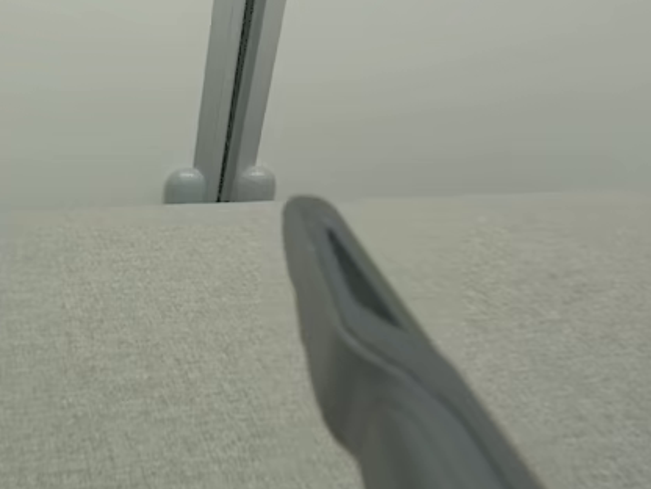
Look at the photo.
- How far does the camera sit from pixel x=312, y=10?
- Approximately 27.0 in.
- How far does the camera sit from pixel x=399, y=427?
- Approximately 3.0 in.
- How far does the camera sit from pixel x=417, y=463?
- Approximately 2.9 in.
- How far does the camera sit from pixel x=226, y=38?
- Approximately 26.3 in.
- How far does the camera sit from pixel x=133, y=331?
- Approximately 12.2 in.
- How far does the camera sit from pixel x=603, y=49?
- Approximately 32.7 in.
